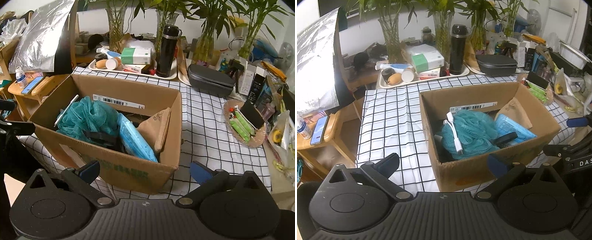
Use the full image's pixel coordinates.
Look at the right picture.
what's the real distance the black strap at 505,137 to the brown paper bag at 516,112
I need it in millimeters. 125 millimeters
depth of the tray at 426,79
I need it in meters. 0.572 meters
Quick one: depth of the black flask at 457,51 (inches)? 21.5 inches
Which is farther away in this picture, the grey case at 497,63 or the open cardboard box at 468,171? The grey case
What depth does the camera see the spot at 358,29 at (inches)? 31.1 inches
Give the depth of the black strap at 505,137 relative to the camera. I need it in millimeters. 231 millimeters
